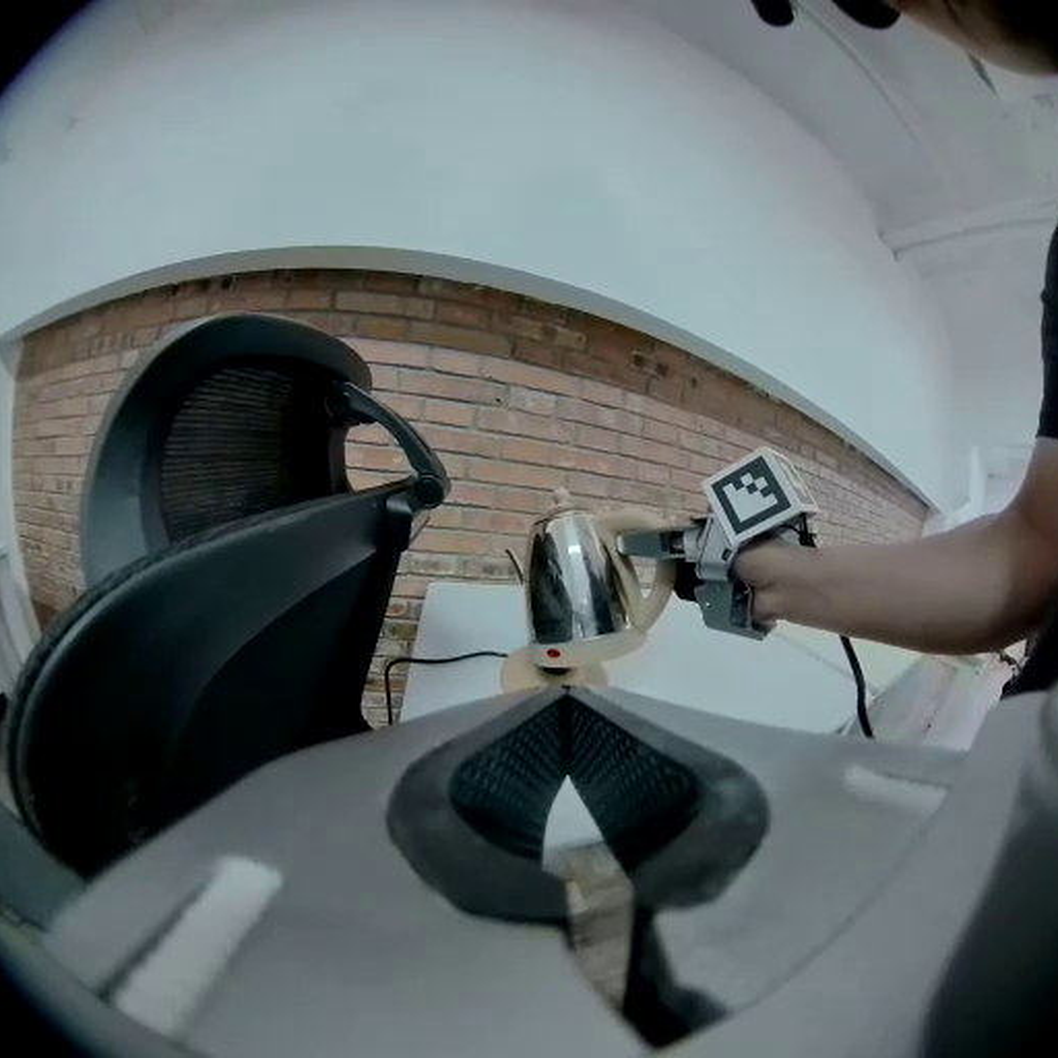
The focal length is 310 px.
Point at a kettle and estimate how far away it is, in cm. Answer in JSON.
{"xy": [587, 608], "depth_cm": 34.8}
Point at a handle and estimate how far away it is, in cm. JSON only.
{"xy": [647, 608], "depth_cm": 35.5}
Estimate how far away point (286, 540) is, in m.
0.106
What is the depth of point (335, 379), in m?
0.186
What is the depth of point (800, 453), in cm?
106.5
